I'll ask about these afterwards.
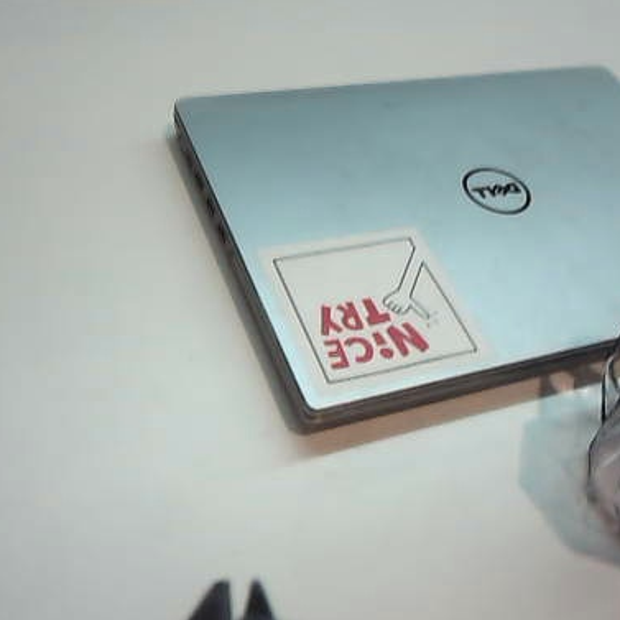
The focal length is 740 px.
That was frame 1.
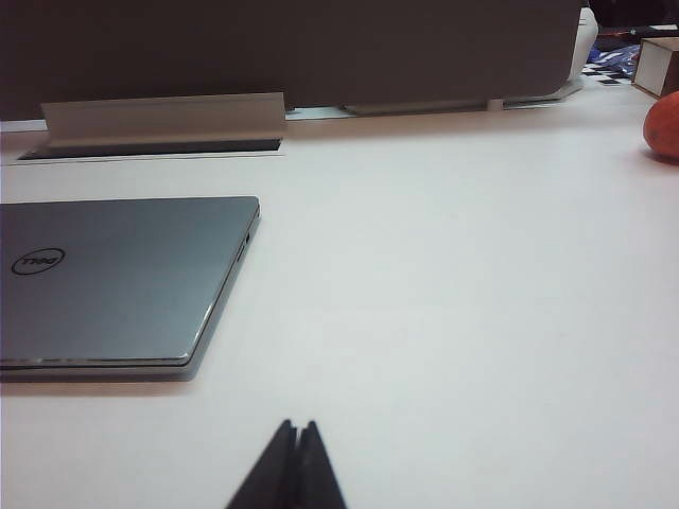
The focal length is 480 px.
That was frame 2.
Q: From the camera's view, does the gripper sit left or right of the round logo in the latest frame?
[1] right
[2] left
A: [1]
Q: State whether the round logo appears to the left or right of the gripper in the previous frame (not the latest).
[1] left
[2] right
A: [2]
